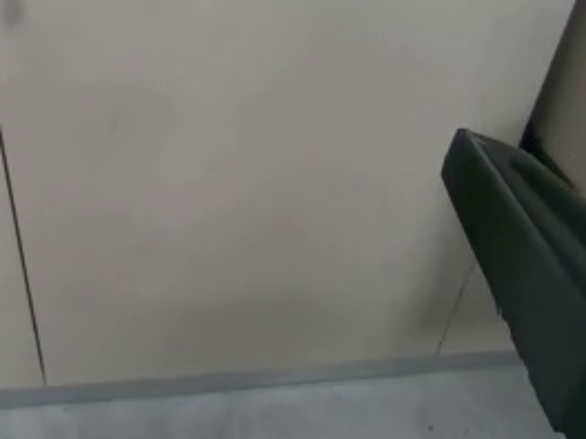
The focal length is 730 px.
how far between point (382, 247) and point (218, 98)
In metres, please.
~0.230 m.
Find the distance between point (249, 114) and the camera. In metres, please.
~0.531 m.
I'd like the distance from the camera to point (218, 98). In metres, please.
~0.514 m.
